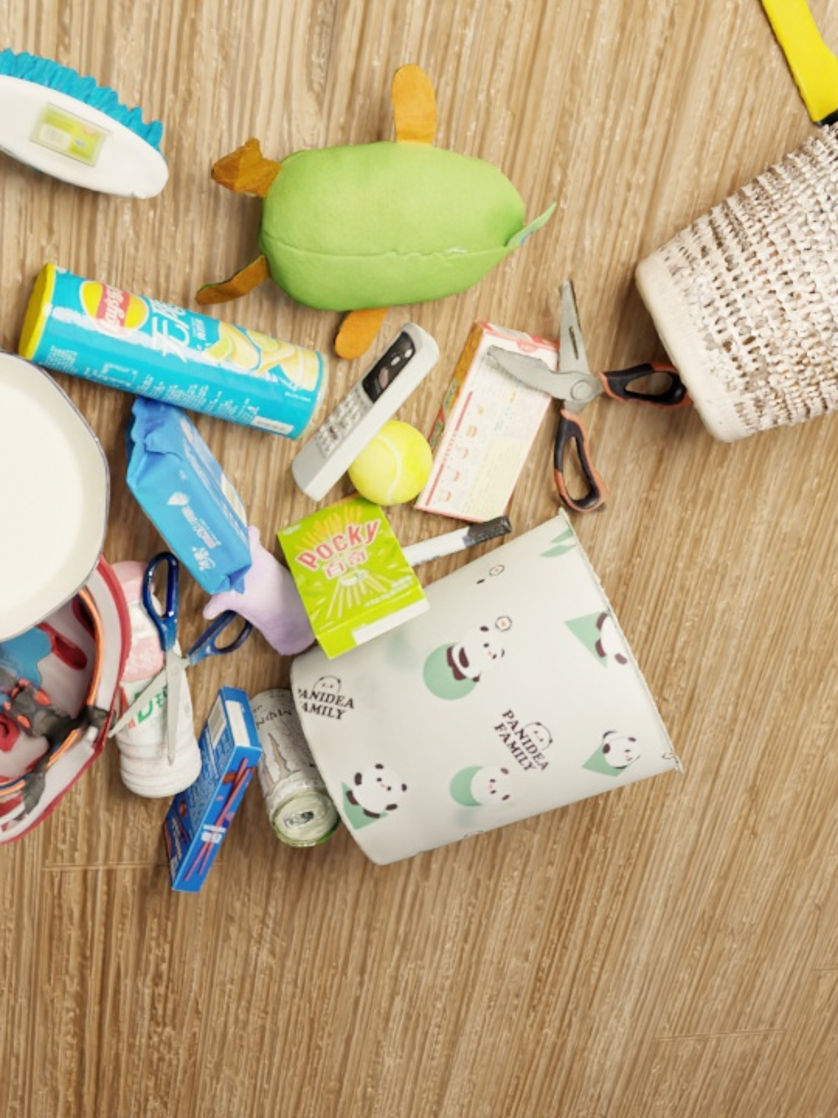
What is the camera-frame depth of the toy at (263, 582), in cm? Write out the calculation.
Edges: (213, 595), (307, 648)
Real span across the view ≈ 8.7 cm
Span in the image = sqrt((307 - 213)^2 + (648 - 595)^2) = 108 px
Focal length ≈ 1420 px
Depth = focal length * real span / span in the image = 1420 * 8.7 / 108 = 114.4 cm
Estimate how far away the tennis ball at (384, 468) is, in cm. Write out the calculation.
Edges: (418, 431), (366, 500)
Real span across the view ≈ 6.7 cm
Span in the image = sqrt((418 - 366)^2 + (500 - 431)^2) = 86 px
Depth = focal length * real span / span in the image = 1420 * 6.7 / 86 = 110.6 cm
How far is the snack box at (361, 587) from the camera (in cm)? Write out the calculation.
Edges: (318, 511), (380, 635)
Real span across the view ≈ 10.5 cm
Span in the image = sqrt((380 - 318)^2 + (635 - 511)^2) = 139 px
Depth = focal length * real span / span in the image = 1420 * 10.5 / 139 = 107.3 cm
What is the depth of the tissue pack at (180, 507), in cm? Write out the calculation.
Edges: (131, 410), (242, 580)
Real span across the view ≈ 15.0 cm
Span in the image = sqrt((242 - 131)^2 + (580 - 410)^2) = 203 px
Depth = focal length * real span / span in the image = 1420 * 15.0 / 203 = 104.9 cm
